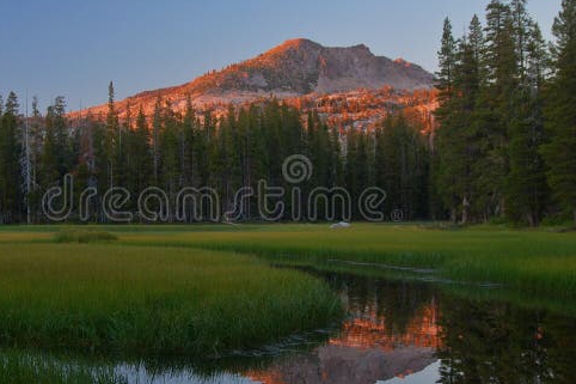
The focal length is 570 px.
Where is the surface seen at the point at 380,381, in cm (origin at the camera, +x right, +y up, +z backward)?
(185, -386, -1189)

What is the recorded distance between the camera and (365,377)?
11998 mm

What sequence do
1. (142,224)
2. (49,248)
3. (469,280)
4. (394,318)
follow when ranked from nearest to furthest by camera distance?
(394,318), (469,280), (49,248), (142,224)

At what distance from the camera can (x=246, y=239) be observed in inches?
1592

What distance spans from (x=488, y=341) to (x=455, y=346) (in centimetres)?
83

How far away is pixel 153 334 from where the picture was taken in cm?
1224

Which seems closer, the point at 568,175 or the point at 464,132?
the point at 568,175

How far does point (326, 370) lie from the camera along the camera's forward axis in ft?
39.5

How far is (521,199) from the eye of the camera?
4892cm

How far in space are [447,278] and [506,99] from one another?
109 feet

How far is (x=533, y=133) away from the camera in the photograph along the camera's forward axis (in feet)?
164

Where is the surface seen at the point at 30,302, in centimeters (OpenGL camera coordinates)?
(-637, -273, -1338)

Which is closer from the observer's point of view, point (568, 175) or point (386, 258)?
point (386, 258)

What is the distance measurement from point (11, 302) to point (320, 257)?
2175cm

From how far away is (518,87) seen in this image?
54425 mm

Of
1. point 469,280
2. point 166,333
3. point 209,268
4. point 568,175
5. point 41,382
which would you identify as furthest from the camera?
point 568,175

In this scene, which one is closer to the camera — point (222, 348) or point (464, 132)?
point (222, 348)

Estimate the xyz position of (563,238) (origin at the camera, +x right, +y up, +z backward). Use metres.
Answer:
(15.38, -2.63, -34.06)

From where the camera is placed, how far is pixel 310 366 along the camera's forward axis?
12211 mm

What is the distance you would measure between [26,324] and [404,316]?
1107 cm

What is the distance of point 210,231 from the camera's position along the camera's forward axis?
56.2 metres

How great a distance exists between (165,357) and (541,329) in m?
10.1

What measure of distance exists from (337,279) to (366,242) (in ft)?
36.6
